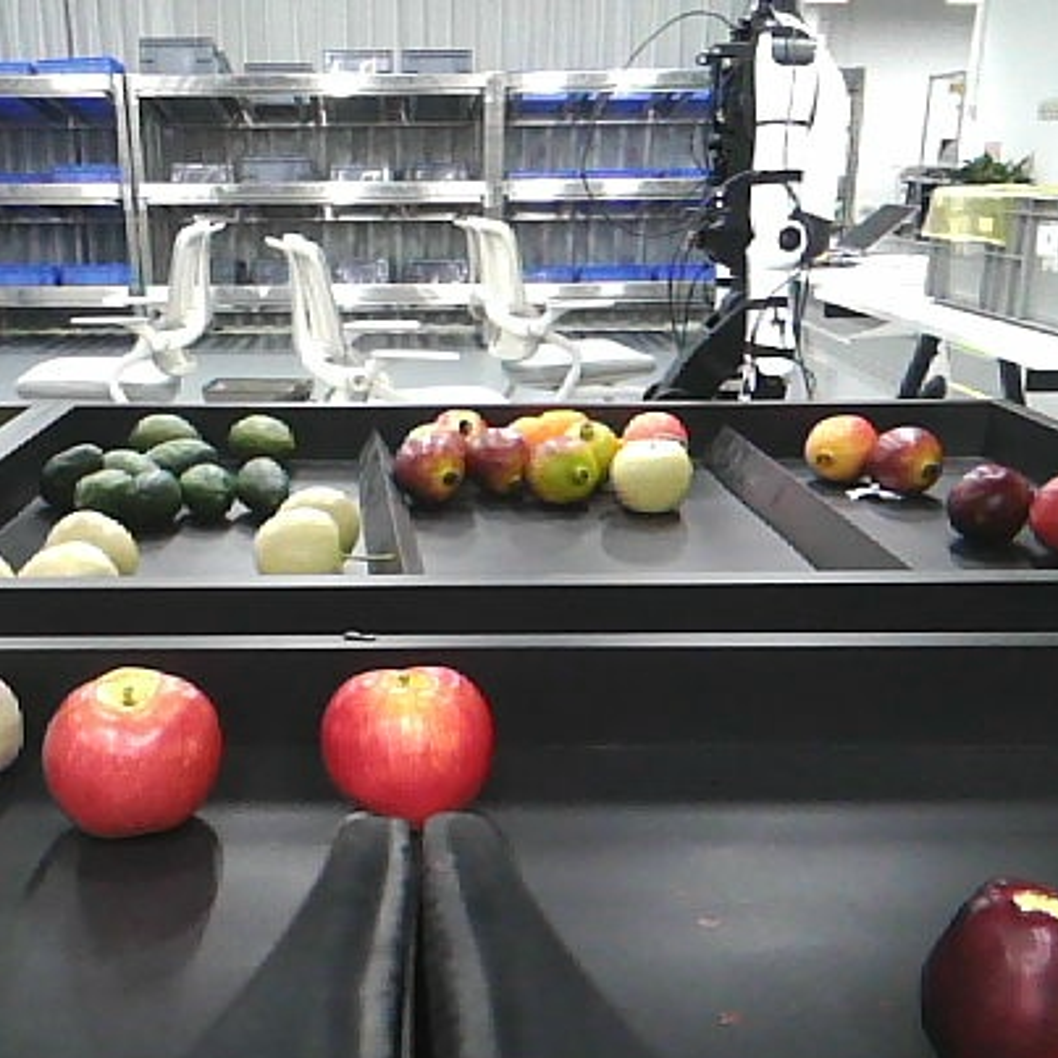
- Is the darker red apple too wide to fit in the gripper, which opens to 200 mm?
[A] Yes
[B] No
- [B]
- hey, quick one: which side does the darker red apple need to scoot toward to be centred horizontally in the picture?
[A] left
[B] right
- [B]
